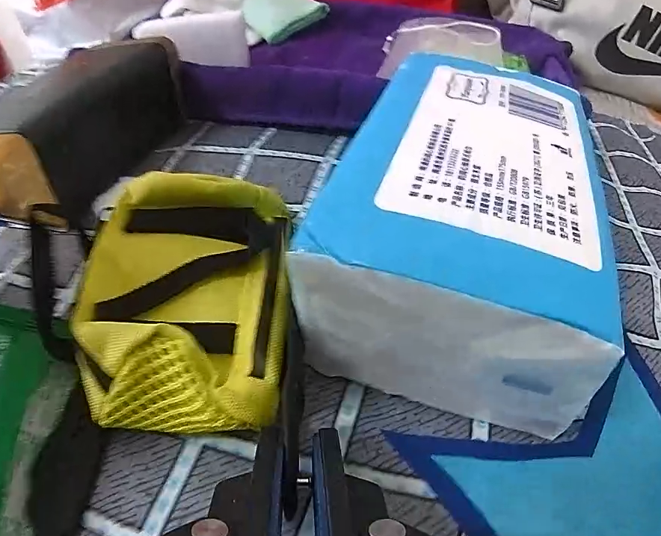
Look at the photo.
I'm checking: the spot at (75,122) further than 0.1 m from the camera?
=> yes
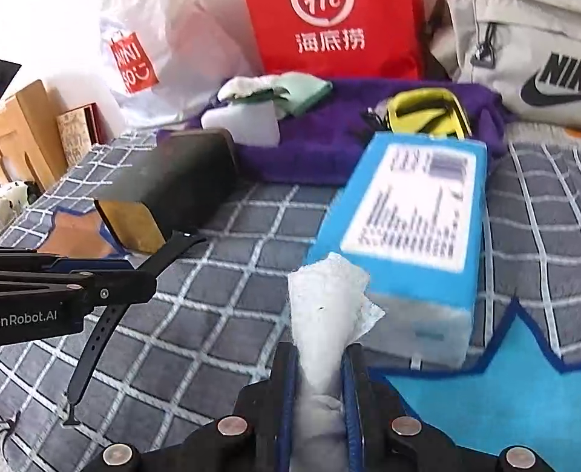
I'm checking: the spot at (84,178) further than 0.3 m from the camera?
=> yes
